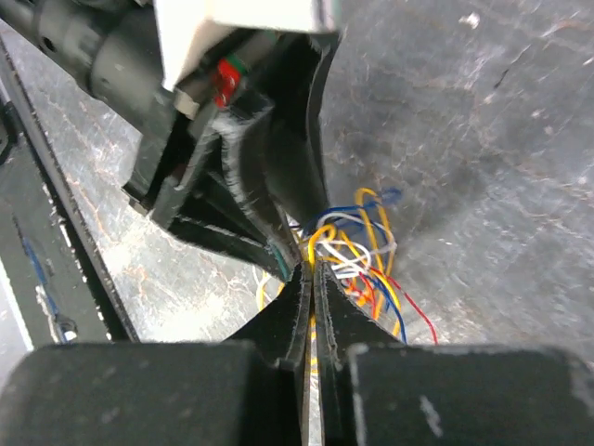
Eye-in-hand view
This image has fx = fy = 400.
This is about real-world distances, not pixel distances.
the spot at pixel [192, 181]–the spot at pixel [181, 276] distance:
19.0 cm
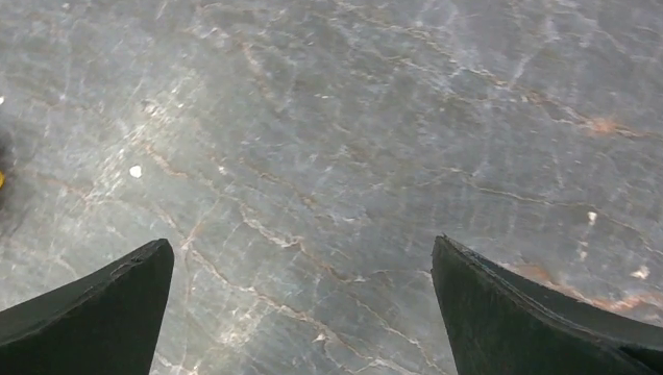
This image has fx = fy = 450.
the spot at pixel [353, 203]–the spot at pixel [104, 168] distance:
16.0 cm
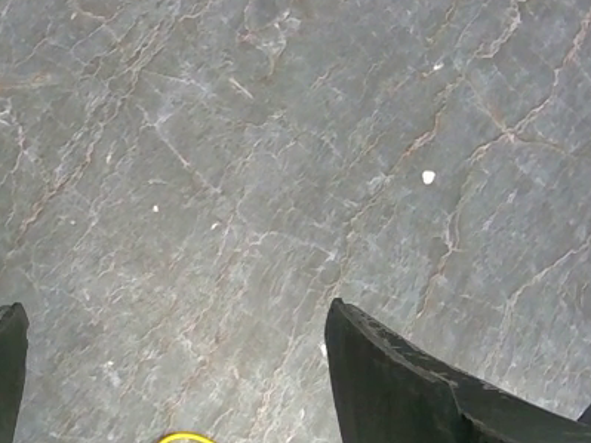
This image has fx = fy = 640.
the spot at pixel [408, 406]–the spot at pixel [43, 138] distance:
18.6 cm
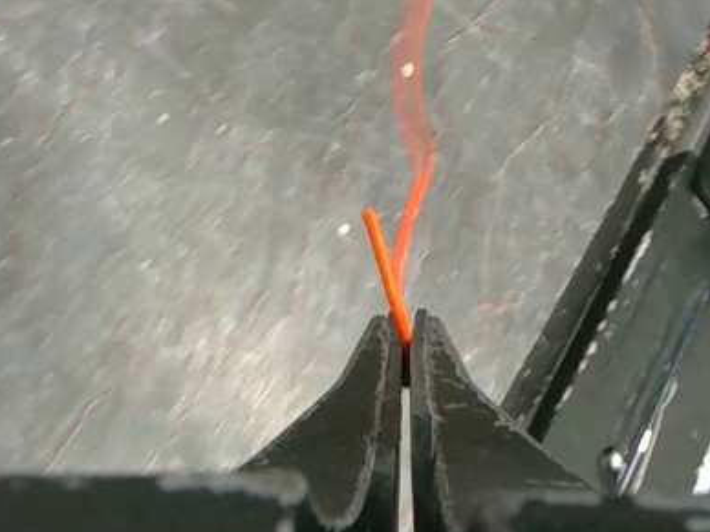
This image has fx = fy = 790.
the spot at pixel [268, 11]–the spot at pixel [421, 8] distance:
9.3 cm
